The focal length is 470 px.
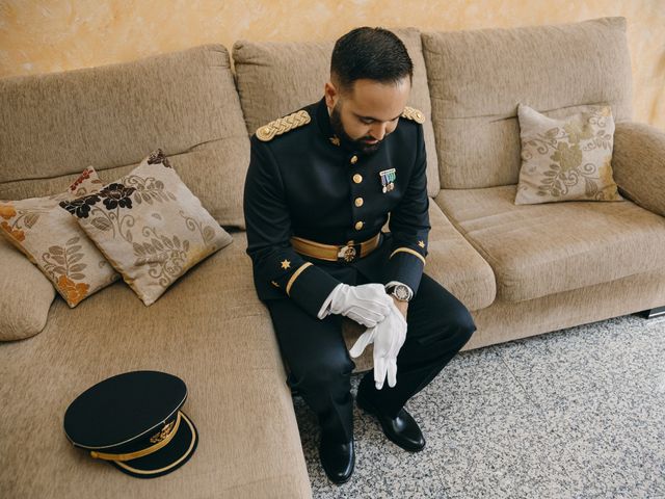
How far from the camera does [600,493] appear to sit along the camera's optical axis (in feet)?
4.26

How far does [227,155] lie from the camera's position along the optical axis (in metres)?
1.68

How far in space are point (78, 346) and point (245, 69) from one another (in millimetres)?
1104

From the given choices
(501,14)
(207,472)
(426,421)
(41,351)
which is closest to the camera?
(207,472)

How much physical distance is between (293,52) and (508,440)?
4.94 feet

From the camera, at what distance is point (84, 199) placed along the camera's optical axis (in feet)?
4.50

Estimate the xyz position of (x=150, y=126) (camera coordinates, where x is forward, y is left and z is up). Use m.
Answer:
(1.62, 0.63, 0.43)

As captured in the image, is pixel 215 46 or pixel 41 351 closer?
pixel 41 351

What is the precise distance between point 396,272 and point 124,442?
78 cm

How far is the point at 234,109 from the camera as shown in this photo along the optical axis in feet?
5.69

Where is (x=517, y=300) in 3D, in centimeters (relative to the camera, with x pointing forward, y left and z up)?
(154, -61, -17)

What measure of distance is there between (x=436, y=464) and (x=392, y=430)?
0.51ft

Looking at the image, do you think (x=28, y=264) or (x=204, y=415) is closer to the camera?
(x=204, y=415)

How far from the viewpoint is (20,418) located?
103 cm

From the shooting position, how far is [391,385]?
1226 mm

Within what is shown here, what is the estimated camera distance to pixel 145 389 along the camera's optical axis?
1011mm

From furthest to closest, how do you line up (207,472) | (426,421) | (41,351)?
(426,421), (41,351), (207,472)

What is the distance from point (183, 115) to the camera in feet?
5.41

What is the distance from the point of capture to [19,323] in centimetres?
121

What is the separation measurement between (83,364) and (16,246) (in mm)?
487

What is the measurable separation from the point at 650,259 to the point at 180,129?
169 cm

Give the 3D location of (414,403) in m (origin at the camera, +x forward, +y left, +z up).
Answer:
(1.57, -0.27, -0.52)
